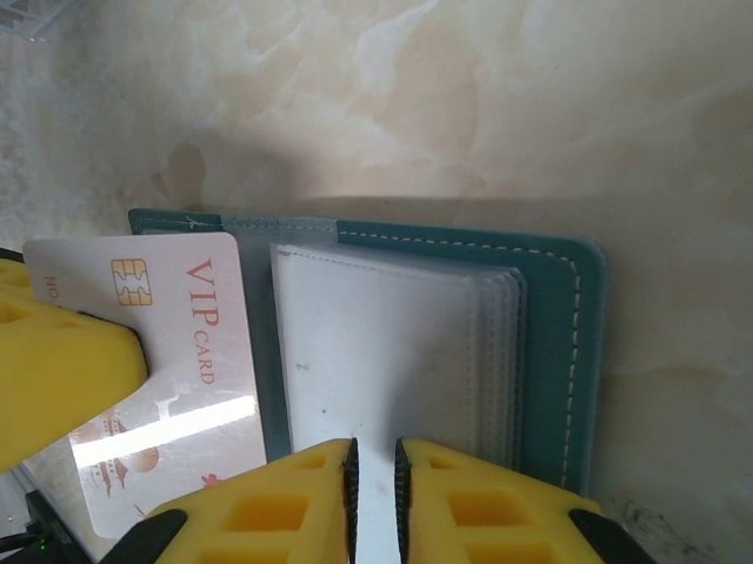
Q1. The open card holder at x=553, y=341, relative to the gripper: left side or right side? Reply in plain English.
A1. Relative to the end effector, the open card holder at x=553, y=341 falls on the right.

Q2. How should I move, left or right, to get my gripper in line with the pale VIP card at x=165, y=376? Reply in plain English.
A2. With respect to the fingers, the pale VIP card at x=165, y=376 is located on the left.

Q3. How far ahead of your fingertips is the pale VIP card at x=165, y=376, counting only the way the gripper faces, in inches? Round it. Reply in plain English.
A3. Ignoring sideways offset, the pale VIP card at x=165, y=376 is ahead of the fingertips along the gripper's axis by 1 inch.

